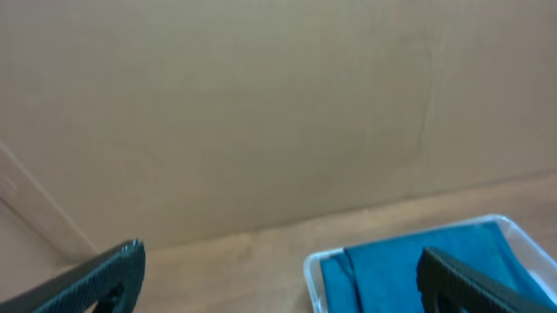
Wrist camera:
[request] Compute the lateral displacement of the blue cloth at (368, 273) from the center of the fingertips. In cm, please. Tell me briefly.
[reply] Approximately 13.7 cm to the right.
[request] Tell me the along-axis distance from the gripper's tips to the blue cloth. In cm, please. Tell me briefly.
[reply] 24.4 cm in the pointing direction.
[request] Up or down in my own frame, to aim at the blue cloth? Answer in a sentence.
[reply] The answer is down.
